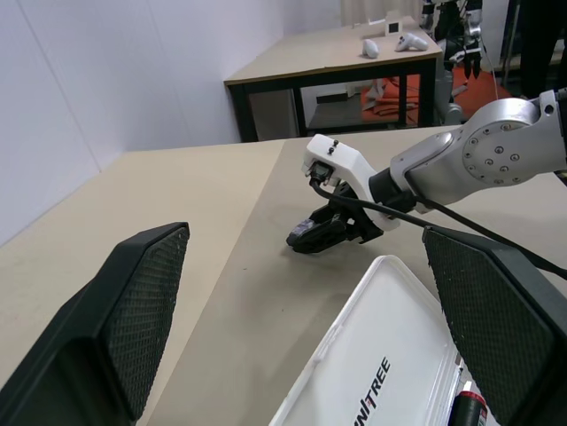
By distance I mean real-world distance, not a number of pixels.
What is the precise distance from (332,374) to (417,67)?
0.975m

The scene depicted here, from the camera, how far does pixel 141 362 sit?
0.070m

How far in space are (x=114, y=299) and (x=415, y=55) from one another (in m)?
1.079

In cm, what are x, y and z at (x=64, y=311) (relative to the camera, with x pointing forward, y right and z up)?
(6.0, -3.8, -1.7)

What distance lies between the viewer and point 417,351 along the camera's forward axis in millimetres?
259

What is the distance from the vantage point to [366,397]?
0.719ft

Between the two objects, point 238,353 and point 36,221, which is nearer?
point 238,353

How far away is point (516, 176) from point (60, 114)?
735 mm

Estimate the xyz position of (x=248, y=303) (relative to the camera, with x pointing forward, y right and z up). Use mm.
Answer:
(356, -35, -91)

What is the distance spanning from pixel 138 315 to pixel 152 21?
95.8 centimetres

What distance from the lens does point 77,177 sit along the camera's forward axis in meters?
0.685

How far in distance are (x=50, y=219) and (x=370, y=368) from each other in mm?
621

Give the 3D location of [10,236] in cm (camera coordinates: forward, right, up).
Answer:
(56.8, -45.2, -3.5)

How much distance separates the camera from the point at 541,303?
0.061m

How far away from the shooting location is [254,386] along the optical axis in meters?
0.277

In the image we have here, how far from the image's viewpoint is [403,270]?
27.1 cm

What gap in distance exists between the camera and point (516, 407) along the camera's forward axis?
64mm

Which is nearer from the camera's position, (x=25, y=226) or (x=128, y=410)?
(x=128, y=410)

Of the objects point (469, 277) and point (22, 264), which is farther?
point (22, 264)

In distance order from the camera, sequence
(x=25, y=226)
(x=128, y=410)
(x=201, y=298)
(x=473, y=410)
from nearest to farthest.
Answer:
(x=128, y=410) → (x=473, y=410) → (x=201, y=298) → (x=25, y=226)

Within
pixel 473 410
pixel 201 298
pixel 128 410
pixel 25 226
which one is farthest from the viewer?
pixel 25 226

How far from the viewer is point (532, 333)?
0.060 metres

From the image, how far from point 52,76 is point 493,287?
0.782 metres
